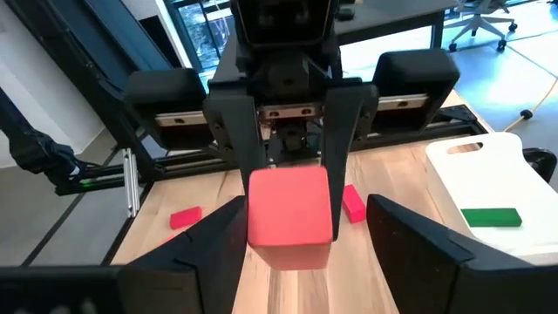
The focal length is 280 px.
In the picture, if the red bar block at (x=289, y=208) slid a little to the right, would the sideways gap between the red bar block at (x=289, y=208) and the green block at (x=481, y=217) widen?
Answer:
No
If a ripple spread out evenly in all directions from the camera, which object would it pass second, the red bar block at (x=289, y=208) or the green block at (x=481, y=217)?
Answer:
The green block
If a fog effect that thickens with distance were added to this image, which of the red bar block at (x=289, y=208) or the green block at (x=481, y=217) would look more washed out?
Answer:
The green block
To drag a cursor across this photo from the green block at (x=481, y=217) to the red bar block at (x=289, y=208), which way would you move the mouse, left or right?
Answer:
Left
